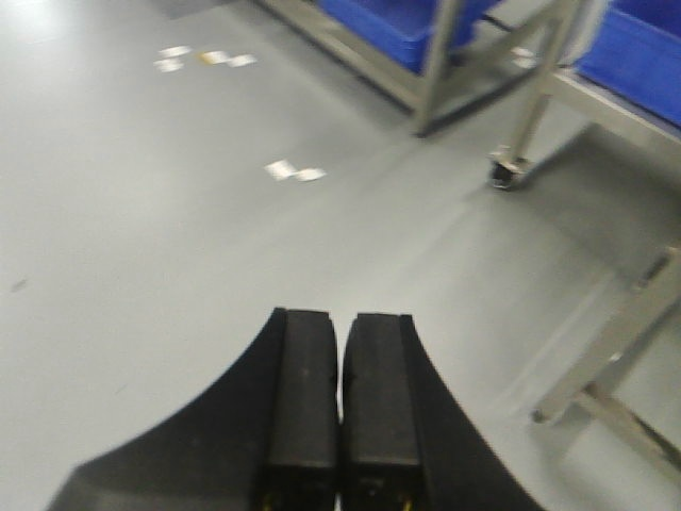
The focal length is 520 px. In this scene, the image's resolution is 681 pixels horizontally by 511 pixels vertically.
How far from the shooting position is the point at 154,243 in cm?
125.3

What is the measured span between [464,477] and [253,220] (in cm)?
126.7

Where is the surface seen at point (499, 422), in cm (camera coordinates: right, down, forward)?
(34.9, 38.7, 107.6)

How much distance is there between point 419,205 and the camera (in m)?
1.423

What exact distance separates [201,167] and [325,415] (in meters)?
1.398

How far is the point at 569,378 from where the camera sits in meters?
1.023

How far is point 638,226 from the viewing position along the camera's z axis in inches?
56.64

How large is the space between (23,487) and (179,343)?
1.185 ft

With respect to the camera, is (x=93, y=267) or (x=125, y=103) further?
(x=125, y=103)

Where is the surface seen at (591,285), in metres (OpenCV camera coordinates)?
(0.647, 0.132, 1.302)

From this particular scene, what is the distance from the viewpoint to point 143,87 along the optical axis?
1.673m

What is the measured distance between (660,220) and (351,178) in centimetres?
85.6

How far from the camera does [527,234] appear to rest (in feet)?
4.586

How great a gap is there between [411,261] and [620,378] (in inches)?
20.89

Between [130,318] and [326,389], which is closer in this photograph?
[326,389]

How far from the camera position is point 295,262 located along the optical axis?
126.1 centimetres

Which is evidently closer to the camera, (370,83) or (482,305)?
(482,305)

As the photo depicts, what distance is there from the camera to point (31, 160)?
1414 millimetres

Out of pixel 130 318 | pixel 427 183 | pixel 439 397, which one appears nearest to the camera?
pixel 439 397

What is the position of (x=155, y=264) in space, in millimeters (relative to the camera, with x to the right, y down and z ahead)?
(-397, 75, 1214)

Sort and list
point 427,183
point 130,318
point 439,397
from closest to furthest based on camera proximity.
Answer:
1. point 439,397
2. point 130,318
3. point 427,183

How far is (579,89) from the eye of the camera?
1.310m

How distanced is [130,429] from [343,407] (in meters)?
1.020
